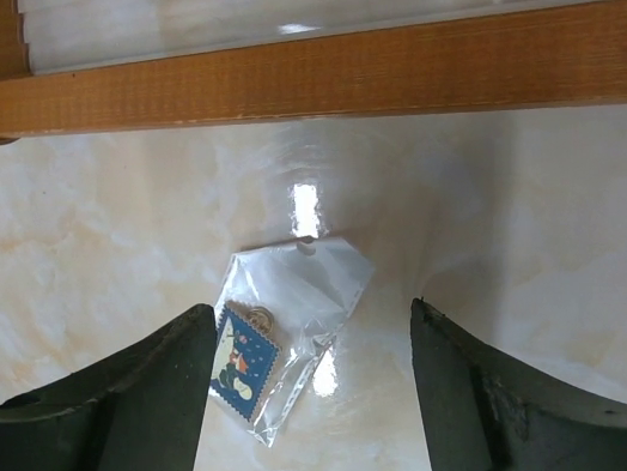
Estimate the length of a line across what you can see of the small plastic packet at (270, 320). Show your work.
Physical size: about 4.6 cm
Edges: (221, 291), (323, 353)
Size in the image = sqrt((323 - 221)^2 + (353 - 291)^2) = 119 px
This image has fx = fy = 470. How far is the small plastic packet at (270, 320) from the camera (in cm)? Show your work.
Depth = focal length * physical size / size in the image = 470 * 4.6 / 119 = 18.2 cm
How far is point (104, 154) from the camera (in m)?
0.189
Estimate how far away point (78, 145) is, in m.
0.193
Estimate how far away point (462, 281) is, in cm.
14.3
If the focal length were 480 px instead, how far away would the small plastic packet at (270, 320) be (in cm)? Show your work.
Depth = focal length * physical size / size in the image = 480 * 4.6 / 119 = 18.6 cm
